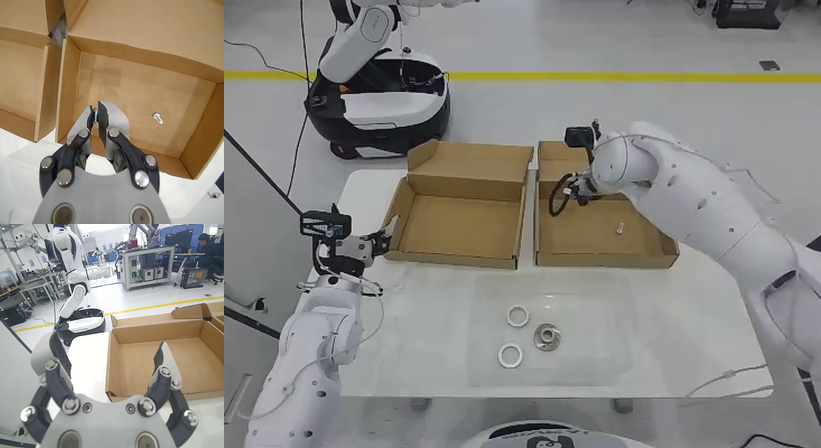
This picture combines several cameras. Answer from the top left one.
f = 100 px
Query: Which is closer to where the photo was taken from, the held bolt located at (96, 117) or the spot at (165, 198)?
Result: the held bolt located at (96, 117)
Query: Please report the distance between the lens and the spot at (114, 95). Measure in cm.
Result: 24.2 centimetres
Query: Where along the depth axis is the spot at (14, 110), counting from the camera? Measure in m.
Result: 0.271 metres
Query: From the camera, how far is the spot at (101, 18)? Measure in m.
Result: 0.152 metres
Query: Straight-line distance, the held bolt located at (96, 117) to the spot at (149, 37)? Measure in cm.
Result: 14.7 centimetres
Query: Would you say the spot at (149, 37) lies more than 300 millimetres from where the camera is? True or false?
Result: false
